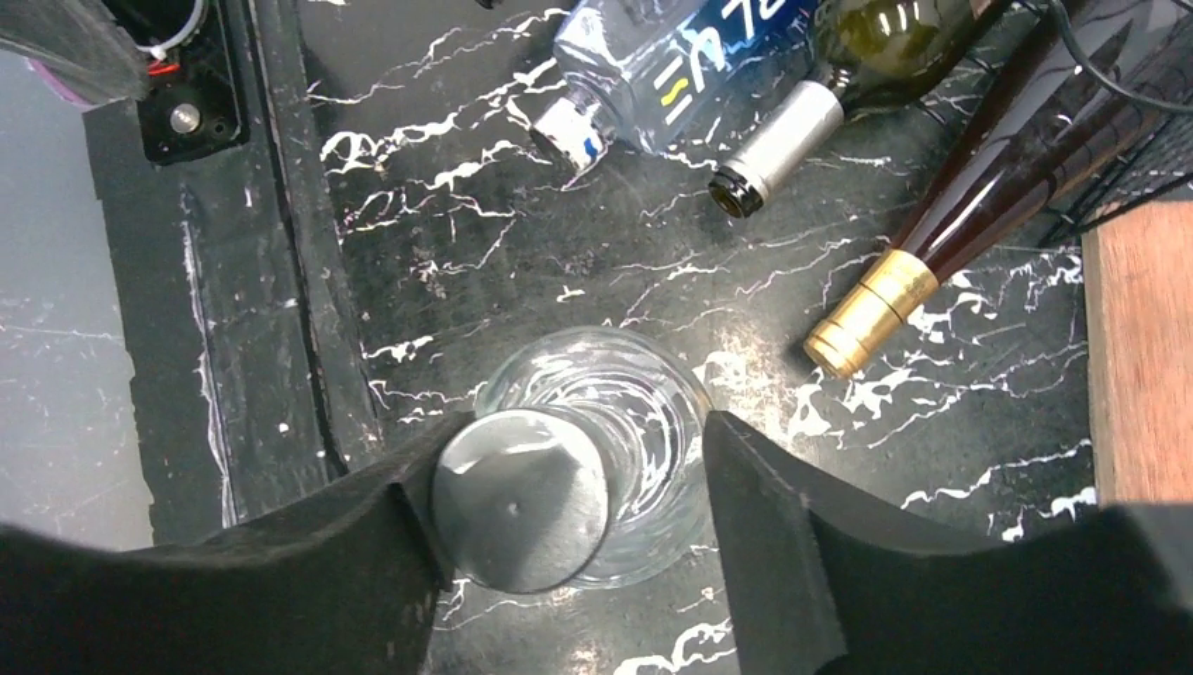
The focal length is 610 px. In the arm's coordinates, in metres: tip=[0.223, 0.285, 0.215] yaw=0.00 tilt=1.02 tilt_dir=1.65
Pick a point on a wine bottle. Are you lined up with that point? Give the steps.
Wine bottle: at (1050, 127)
Going straight down, the gripper lands at: (589, 422)
Gap right in the image ≈ 0.195 m
Gap up in the image ≈ 0.133 m
Image right, in the arm's axes = (cos(yaw), sin(yaw)) = (cos(0.00), sin(0.00)) = (1.000, 0.000)
Image up, in the arm's axes = (-sin(yaw), cos(yaw)) = (0.000, 1.000)
Move = gap right * image right + gap up * image up = 0.195 * (1.000, 0.000) + 0.133 * (0.000, 1.000) = (0.195, 0.133) m
Target = tip + move = (0.223, 0.285) + (0.195, 0.133) = (0.418, 0.418) m
Length of the move = sqrt(0.195^2 + 0.133^2) = 0.236 m
Lined up (within 0.02 m)? 0.236 >= 0.02, so no
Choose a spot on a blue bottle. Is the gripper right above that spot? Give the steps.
Blue bottle: at (647, 52)
Going straight down, the gripper lands at: (589, 422)
Gap right in the image ≈ 0.015 m
Gap up in the image ≈ 0.170 m
Image right, in the arm's axes = (cos(yaw), sin(yaw)) = (cos(0.00), sin(0.00)) = (1.000, 0.000)
Image up, in the arm's axes = (-sin(yaw), cos(yaw)) = (0.000, 1.000)
Move = gap right * image right + gap up * image up = 0.015 * (1.000, 0.000) + 0.170 * (0.000, 1.000) = (0.015, 0.170) m
Target = tip + move = (0.223, 0.285) + (0.015, 0.170) = (0.238, 0.455) m
Length of the move = sqrt(0.015^2 + 0.170^2) = 0.171 m
Lined up (within 0.02 m)? 0.171 >= 0.02, so no
